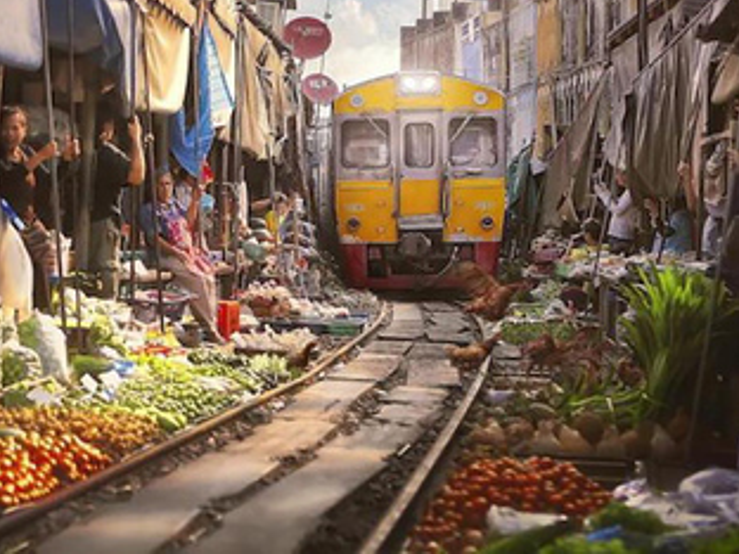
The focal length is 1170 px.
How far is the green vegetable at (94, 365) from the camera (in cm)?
798.4
